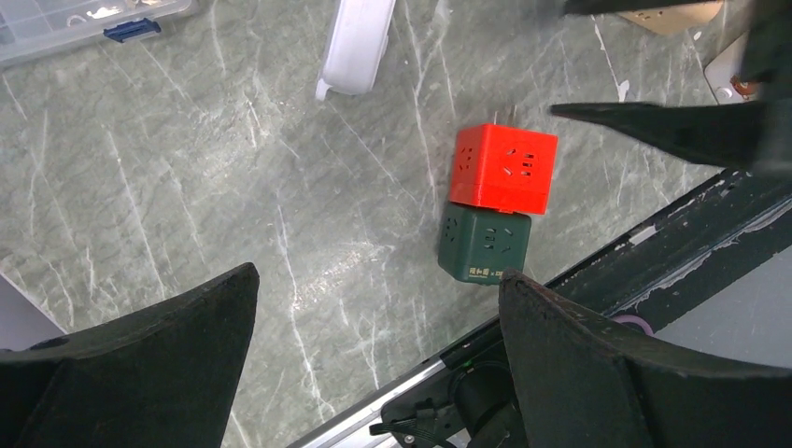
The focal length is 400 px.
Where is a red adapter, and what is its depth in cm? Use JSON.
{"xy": [504, 158], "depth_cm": 28.6}
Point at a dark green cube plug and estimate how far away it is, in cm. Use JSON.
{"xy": [485, 233], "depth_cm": 30.2}
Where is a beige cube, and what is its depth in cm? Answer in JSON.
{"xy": [671, 19], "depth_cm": 30.5}
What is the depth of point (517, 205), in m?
0.294
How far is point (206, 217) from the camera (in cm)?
32.1
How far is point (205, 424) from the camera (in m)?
0.107
